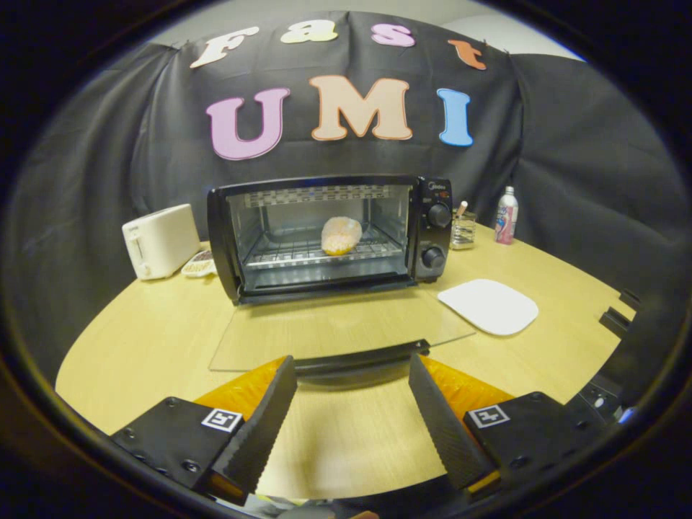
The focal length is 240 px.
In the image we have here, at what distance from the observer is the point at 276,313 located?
32.5 centimetres

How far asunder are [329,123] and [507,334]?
0.81 meters

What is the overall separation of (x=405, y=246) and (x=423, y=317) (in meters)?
0.12

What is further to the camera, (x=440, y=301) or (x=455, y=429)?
(x=440, y=301)

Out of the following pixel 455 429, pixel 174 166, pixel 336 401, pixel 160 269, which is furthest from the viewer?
pixel 174 166

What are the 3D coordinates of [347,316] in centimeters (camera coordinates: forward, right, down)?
(31.6, 0.2, 9.0)

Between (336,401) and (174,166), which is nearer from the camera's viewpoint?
(336,401)

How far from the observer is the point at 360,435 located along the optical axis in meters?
0.14

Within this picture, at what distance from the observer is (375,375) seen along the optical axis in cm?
20.8

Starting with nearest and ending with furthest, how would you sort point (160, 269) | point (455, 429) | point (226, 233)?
1. point (455, 429)
2. point (226, 233)
3. point (160, 269)

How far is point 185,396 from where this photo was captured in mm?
165

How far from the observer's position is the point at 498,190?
848 millimetres

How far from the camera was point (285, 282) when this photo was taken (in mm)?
336

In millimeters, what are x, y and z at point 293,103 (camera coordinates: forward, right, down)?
(617, -183, -609)

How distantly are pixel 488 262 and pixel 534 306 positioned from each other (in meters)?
0.21

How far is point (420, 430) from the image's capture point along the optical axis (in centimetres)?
14.1

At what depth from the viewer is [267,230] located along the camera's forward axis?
0.48m

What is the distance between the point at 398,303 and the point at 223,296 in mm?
293

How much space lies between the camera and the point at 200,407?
6.3 centimetres

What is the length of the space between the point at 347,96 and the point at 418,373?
0.88m

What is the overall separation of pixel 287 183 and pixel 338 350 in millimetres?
230

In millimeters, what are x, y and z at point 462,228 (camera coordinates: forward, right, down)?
(538, 291, -93)

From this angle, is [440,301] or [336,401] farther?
[440,301]
